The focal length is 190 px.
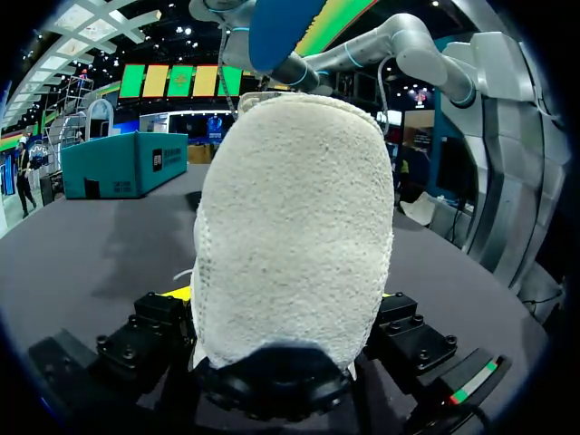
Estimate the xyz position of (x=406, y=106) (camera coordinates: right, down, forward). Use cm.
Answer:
(249.3, -223.9, 281.8)

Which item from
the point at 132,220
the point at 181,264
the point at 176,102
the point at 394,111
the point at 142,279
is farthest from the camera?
the point at 176,102

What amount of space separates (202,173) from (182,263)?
0.534 m

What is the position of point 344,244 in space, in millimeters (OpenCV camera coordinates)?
(17, 8, 51)

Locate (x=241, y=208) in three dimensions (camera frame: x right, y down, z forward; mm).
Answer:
(-12, -2, 52)

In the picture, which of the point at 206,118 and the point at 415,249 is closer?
the point at 415,249

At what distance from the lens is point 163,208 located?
28.9 centimetres

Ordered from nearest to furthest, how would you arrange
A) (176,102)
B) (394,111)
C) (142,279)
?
(142,279), (394,111), (176,102)

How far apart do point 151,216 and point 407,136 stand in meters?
3.982

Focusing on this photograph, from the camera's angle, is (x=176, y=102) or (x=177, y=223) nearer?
(x=177, y=223)

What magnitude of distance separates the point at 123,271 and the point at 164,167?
1.305ft

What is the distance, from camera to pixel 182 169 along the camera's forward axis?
1.953 ft

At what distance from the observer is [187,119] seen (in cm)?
430.0

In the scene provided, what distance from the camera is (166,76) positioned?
3730mm

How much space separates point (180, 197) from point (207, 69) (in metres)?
6.114

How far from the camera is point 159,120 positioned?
13.944 ft

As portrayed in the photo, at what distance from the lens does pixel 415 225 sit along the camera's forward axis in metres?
0.344

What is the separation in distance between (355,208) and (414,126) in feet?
12.842

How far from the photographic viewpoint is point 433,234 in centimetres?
30.6

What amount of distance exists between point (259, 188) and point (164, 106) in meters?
6.252

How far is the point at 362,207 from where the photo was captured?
0.052m

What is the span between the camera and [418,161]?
2.687 m
